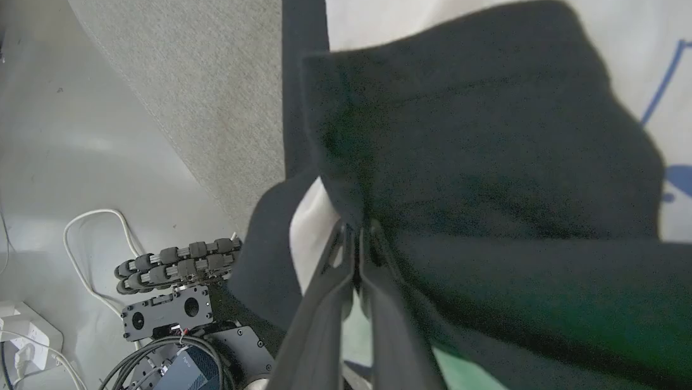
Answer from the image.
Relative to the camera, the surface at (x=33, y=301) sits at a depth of 4.0 feet.
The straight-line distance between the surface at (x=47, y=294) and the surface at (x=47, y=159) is 1.7 feet.
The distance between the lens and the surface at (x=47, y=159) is 3.9 feet.
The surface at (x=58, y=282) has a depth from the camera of 3.9 feet.
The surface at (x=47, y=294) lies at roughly 4.0 feet from the camera.
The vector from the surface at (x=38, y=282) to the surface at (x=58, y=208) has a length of 1.0 feet.
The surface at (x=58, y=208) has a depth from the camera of 3.9 feet.
